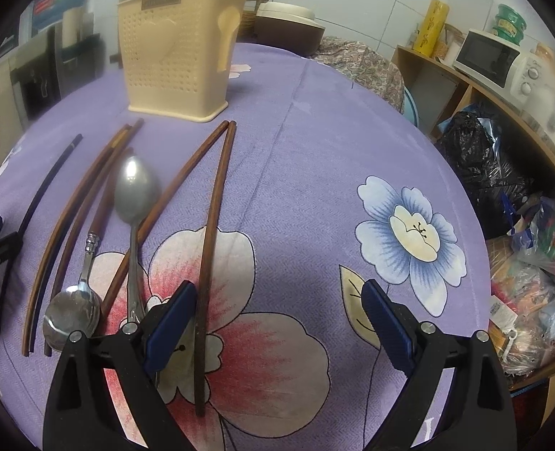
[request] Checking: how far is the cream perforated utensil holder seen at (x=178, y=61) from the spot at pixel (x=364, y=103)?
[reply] 32.7 cm or so.
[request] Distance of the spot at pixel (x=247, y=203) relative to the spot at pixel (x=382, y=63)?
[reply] That's roughly 77.5 cm.
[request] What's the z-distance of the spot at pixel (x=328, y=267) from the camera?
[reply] Somewhere near 14.3 cm.
